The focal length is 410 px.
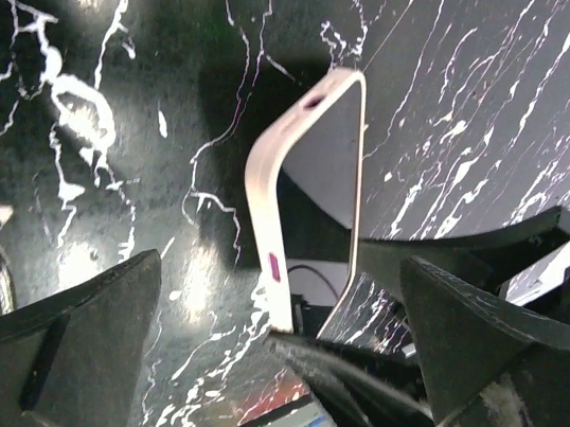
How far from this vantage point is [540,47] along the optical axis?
0.245 metres

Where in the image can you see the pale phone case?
[262,199]

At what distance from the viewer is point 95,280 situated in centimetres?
11.0

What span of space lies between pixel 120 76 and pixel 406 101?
0.140m

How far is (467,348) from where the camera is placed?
0.095 m

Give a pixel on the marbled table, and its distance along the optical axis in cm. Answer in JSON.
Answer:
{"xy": [75, 109], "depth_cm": 12.7}

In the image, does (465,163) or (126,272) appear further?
(465,163)

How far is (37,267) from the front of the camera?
0.154m

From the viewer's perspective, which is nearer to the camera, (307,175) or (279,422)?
(307,175)

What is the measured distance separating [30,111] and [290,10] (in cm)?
9.1

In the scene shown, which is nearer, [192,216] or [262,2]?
[262,2]

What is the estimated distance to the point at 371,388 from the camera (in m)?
0.170

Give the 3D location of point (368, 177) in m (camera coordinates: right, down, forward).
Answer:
(0.047, -0.020, 0.232)

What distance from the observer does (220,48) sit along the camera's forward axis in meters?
0.139

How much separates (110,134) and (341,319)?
25.3 centimetres

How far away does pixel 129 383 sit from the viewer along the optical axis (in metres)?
0.117

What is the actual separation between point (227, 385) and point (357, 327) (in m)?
0.128

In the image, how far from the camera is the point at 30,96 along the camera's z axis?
11.8 centimetres

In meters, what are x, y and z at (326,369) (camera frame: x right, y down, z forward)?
(0.018, 0.068, 0.181)
